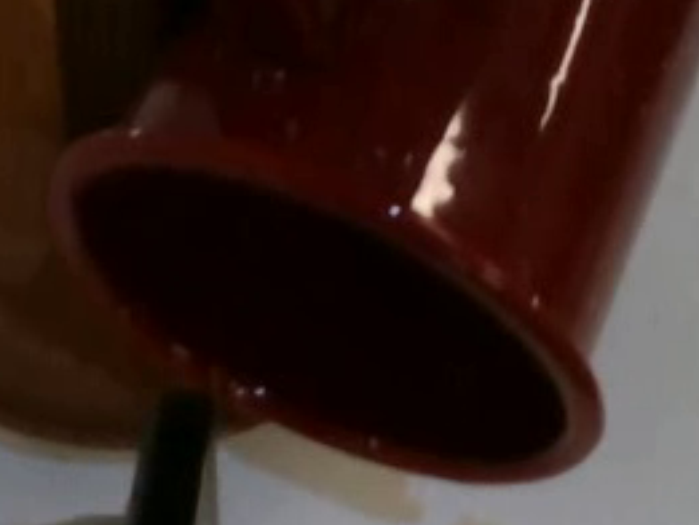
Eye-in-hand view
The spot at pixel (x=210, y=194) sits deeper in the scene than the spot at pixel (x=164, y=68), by 5.4 cm.
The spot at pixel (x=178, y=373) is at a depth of 34.2 cm.
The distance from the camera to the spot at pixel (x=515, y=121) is 23.8 cm.
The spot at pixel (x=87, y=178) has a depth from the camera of 26.1 cm.
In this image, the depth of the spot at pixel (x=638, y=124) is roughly 25.6 cm.
